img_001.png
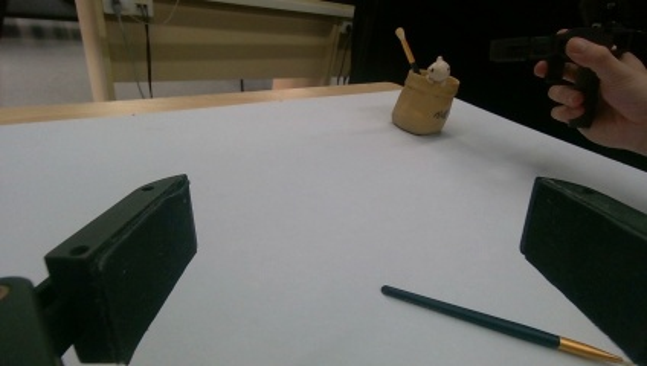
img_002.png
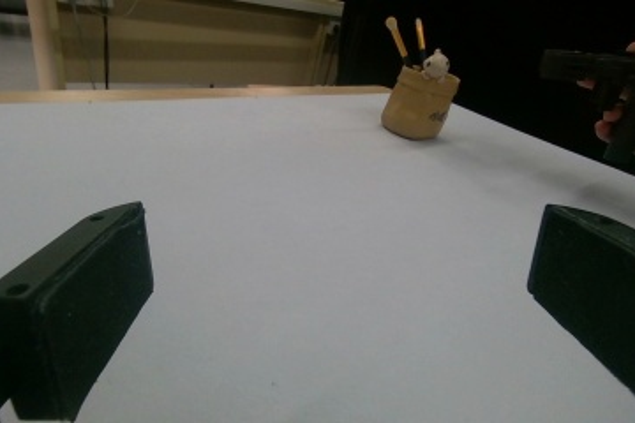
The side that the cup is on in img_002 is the right.
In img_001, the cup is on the right.
